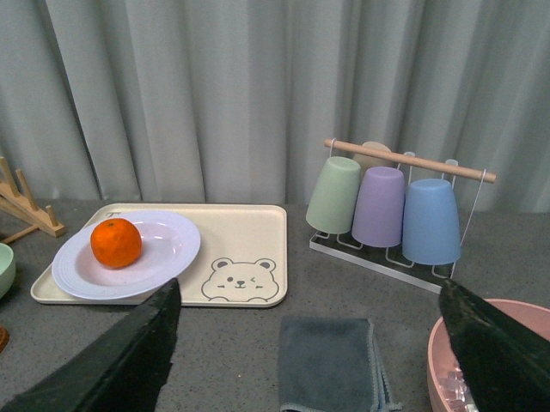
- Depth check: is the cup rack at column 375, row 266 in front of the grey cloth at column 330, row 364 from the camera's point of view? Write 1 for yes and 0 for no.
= 0
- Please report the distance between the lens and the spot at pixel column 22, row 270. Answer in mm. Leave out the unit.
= 560
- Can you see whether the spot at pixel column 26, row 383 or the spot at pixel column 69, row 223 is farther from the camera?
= spot at pixel column 69, row 223
